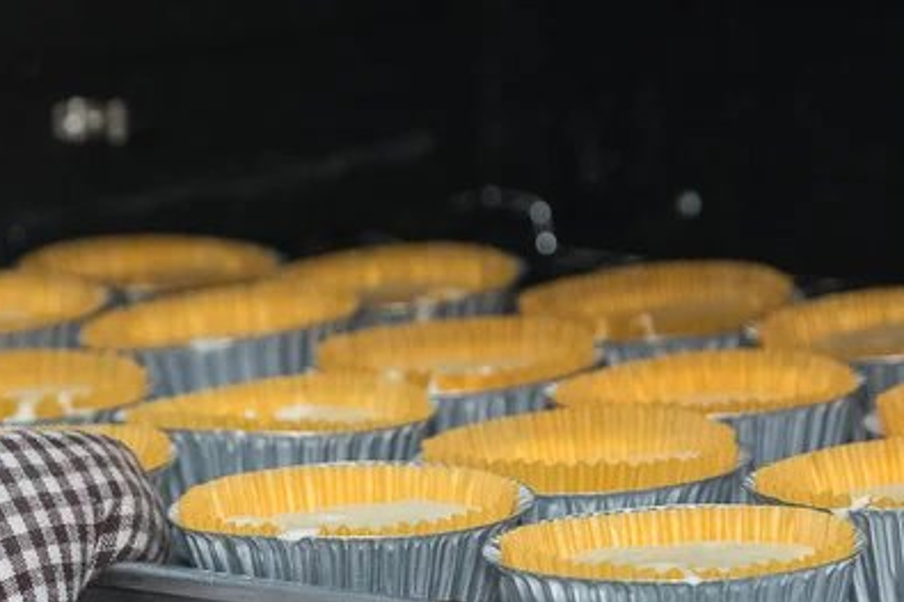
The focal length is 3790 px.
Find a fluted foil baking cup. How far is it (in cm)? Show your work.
Location: (701, 598)
Opposite edges: (486, 561), (847, 584)
Apparent size = √((847 − 486)² + (584 − 561)²) = 362 px
Real size ≈ 7.3 cm
Depth = focal length × real size / apparent size = 3790 × 7.3 / 362 = 76.4 cm
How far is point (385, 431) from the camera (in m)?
0.902
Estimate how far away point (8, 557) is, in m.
0.770
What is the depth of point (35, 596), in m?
0.771
